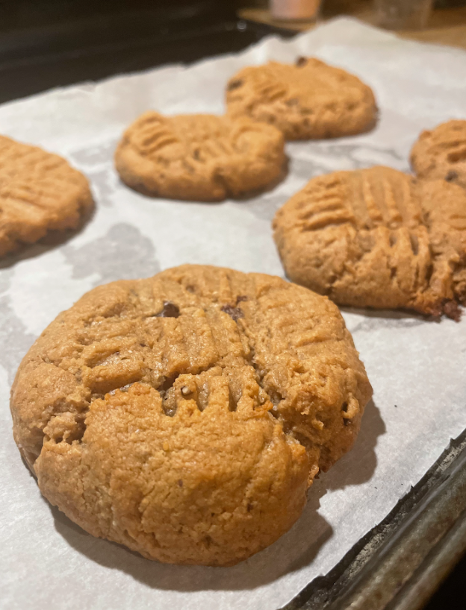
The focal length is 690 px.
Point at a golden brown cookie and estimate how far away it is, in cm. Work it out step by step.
Position in the image: (190, 411)
Edges: (19, 444), (363, 375)
Apparent span = sqrt((363 - 19)^2 + (444 - 375)^2) = 351 px
Real span: about 7.2 cm
Depth = focal length * real span / apparent span = 690 * 7.2 / 351 = 14.2 cm
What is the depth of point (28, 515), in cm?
14.3
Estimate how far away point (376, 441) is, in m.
0.156
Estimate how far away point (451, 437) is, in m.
0.155
